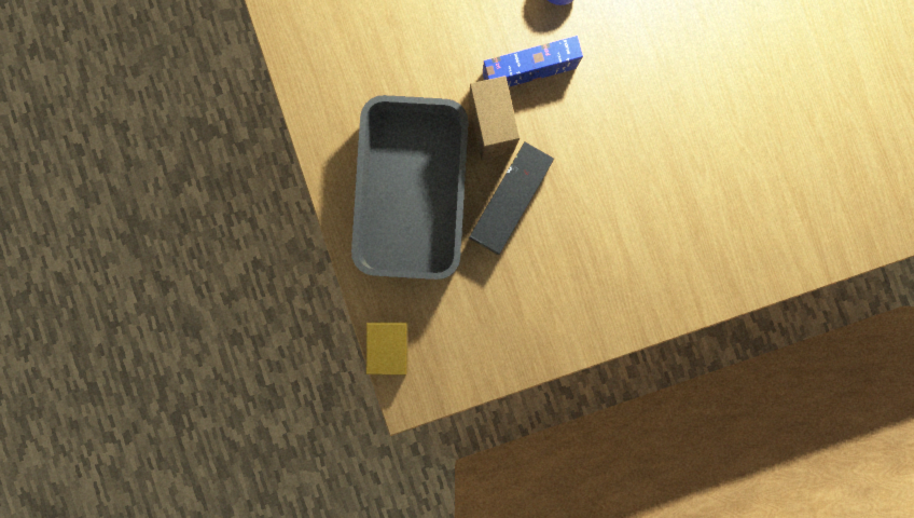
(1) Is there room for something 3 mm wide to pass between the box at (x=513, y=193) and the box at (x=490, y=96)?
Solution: Yes
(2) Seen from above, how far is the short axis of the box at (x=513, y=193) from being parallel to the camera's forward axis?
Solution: 60°
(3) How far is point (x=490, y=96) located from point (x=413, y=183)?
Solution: 150 mm
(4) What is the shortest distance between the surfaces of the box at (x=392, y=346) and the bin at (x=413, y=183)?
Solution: 56 mm
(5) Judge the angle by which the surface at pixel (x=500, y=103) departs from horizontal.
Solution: 0°
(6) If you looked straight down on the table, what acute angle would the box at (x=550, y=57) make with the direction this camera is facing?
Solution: 75°
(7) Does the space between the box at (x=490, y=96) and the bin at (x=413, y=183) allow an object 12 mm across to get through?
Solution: No
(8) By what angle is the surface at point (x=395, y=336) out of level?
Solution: 0°
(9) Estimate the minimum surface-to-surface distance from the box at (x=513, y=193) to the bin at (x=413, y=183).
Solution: 9 mm
